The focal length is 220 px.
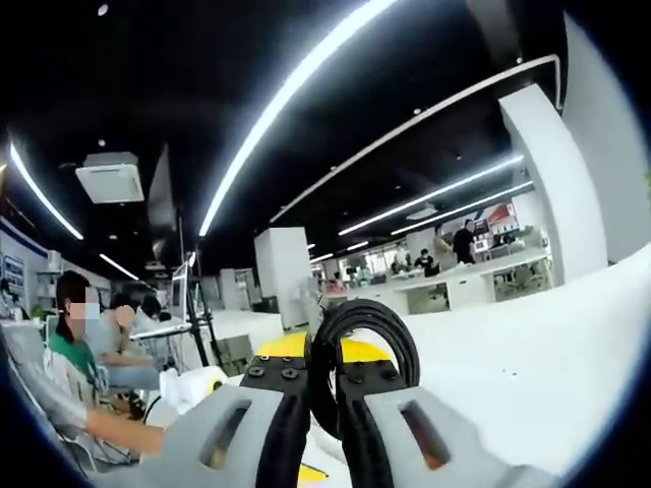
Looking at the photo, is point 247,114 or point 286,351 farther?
point 247,114

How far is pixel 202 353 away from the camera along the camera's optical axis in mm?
789

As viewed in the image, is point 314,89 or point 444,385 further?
point 314,89

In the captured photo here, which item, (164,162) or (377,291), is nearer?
(164,162)

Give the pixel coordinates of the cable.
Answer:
[402, 341]

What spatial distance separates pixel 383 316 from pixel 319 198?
14.192 ft

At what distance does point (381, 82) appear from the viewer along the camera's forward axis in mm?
1726

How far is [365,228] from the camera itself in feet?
16.892

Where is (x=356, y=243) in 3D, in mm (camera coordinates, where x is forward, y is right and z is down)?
(5138, 792, 0)

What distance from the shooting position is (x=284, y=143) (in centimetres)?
260.0

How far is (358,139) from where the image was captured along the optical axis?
268.7cm

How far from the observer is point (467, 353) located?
404 millimetres

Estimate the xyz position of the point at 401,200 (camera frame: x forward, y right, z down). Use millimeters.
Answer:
(4728, 1813, -998)

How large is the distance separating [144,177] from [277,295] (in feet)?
11.783

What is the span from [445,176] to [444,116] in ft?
5.982

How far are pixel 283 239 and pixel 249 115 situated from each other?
3.479 metres

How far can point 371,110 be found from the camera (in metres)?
2.149

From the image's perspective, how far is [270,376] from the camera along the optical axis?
71 mm
